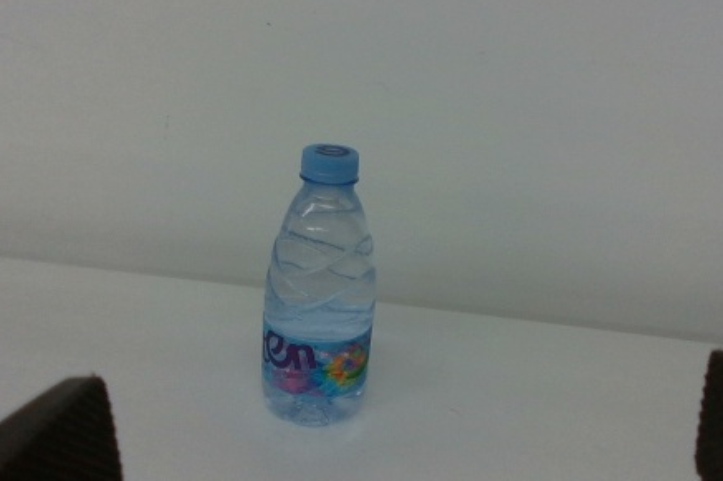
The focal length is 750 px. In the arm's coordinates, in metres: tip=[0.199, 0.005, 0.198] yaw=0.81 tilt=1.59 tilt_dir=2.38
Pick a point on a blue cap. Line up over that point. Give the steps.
Blue cap: pixel (328, 161)
Where the gripper would land: below the picture
Error right in the picture ≈ -0.032 m
Error up in the picture ≈ 0.284 m
Picture right, in the arm's axes = (cos(yaw), sin(yaw)) = (cos(0.81), sin(0.81)) = (0.689, 0.724)
Picture up, in the arm's axes = (-sin(yaw), cos(yaw)) = (-0.724, 0.689)
Move = error right × picture right + error up × picture up = -0.032 × (0.689, 0.724) + 0.284 × (-0.724, 0.689) = (-0.228, 0.173) m
Target = tip + move = (0.199, 0.005) + (-0.228, 0.173) = (-0.029, 0.178) m
Length of the move = √((-0.228)² + 0.173²) = 0.286 m
Already lined up (within 0.02 m)? 0.286 ≥ 0.02, so no
